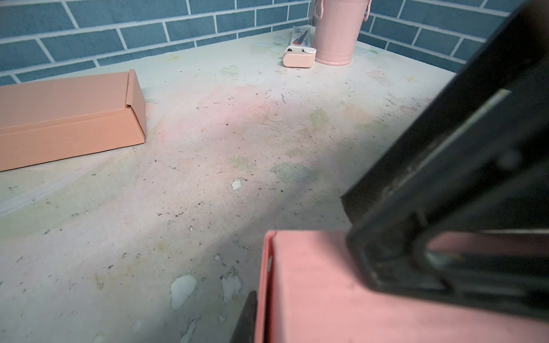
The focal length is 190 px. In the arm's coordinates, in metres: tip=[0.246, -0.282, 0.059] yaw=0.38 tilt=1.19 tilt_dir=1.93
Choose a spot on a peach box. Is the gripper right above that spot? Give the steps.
Peach box: pixel (63, 118)
Spot straight below the gripper: (265, 299)
Gap right in the picture ≈ -0.208 m
Gap up in the picture ≈ 0.161 m
Picture right, in the arm's axes = (cos(yaw), sin(yaw)) = (cos(0.38), sin(0.38)) = (0.929, 0.371)
Picture up, in the arm's axes = (-sin(yaw), cos(yaw)) = (-0.371, 0.929)
Move = gap right × picture right + gap up × picture up = -0.208 × (0.929, 0.371) + 0.161 × (-0.371, 0.929) = (-0.253, 0.072) m
Target = tip + move = (0.246, -0.282) + (-0.253, 0.072) = (-0.007, -0.210) m
Length of the move = √((-0.253)² + 0.072²) = 0.263 m
Lined up (within 0.02 m)? 0.263 ≥ 0.02, so no
